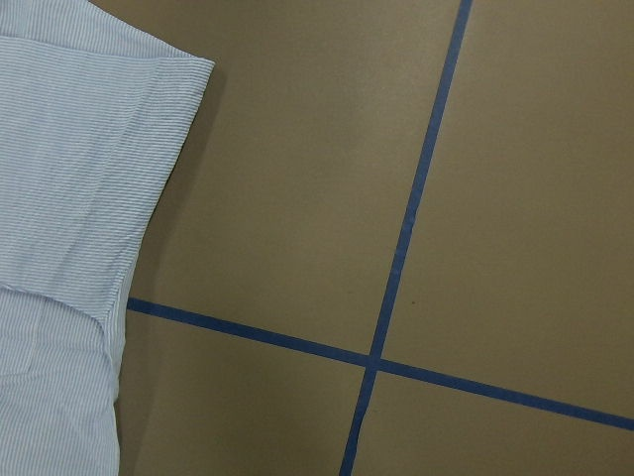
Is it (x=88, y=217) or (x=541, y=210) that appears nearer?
(x=88, y=217)

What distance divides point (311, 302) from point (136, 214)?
15.7 centimetres

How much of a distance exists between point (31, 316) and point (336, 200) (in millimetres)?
257

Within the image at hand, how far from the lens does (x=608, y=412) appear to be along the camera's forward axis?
15.64 inches

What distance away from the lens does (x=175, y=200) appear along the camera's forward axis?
0.374 m

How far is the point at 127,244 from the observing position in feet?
1.179

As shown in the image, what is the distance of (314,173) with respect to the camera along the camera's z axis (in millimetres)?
384

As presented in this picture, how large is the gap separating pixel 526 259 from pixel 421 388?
14.3 centimetres

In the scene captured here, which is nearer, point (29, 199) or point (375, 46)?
point (29, 199)

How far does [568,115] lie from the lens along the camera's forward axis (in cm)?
40.5

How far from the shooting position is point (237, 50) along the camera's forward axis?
383 mm

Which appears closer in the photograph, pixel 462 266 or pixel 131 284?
pixel 131 284

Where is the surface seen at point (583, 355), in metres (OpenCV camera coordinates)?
(0.231, 0.103, 0.397)

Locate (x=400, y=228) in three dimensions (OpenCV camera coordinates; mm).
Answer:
(70, -7, 388)

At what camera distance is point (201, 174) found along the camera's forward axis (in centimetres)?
37.6

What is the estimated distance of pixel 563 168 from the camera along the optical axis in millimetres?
402

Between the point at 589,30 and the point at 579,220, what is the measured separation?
0.565 feet

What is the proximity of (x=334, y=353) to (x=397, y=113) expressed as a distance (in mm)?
209

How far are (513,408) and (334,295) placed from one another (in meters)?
0.182

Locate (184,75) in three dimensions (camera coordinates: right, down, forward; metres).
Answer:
(-0.108, -0.130, 0.371)

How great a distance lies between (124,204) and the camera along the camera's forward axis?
0.363 metres
